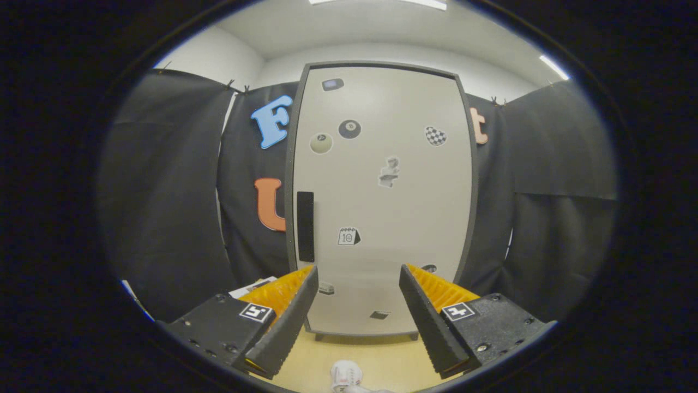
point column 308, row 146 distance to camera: 33.0 cm
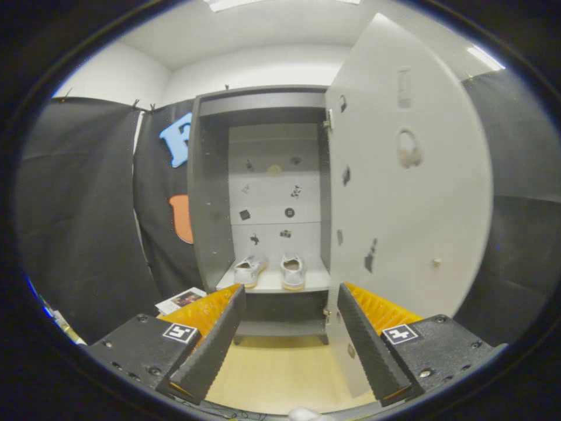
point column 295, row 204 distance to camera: 70.2 cm
